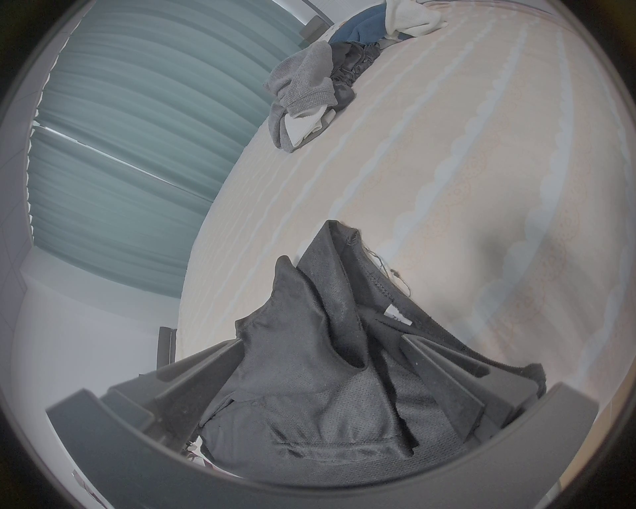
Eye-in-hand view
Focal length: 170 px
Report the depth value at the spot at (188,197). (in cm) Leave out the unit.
130.9

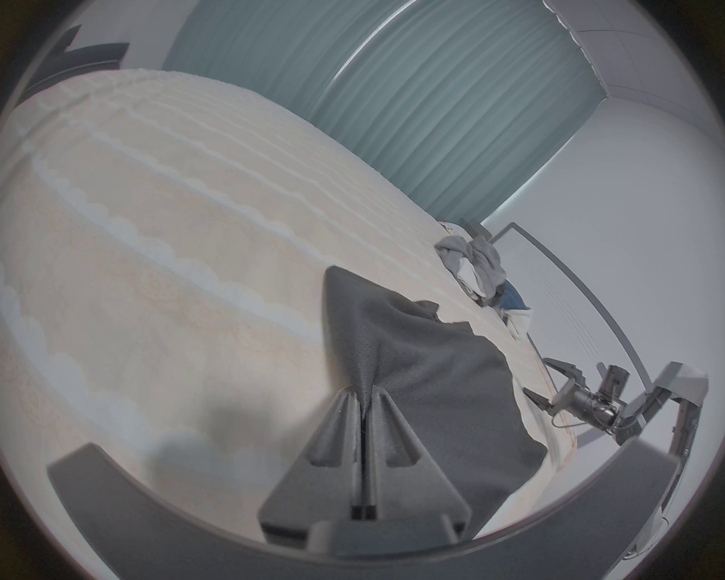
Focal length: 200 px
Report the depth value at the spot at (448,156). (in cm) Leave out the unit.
127.5

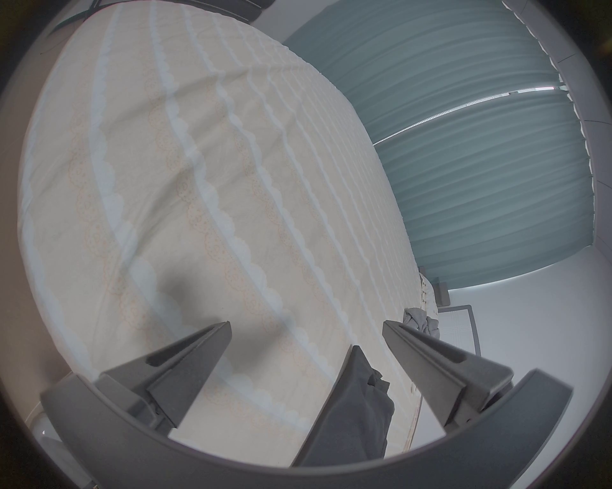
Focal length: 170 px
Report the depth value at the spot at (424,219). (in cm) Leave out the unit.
135.0

